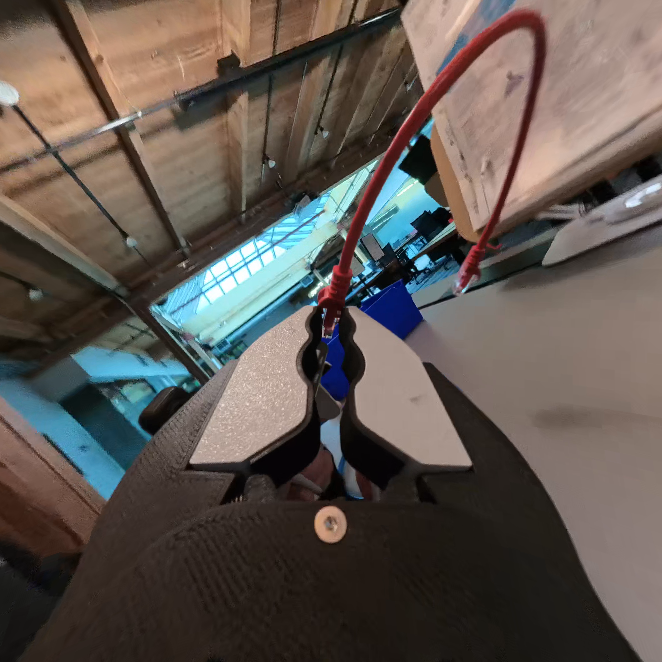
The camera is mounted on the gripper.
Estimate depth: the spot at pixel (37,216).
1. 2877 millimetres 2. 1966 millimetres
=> 1
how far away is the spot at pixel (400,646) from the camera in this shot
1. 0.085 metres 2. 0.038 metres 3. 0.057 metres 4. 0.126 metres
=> 2
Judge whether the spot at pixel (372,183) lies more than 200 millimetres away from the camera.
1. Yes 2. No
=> 2
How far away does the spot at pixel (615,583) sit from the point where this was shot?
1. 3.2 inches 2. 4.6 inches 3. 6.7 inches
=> 2
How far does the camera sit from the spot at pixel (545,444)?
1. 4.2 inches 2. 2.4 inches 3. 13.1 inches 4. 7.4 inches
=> 4
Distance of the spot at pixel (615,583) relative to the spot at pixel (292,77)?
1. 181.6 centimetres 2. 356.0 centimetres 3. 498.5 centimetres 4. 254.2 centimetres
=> 3
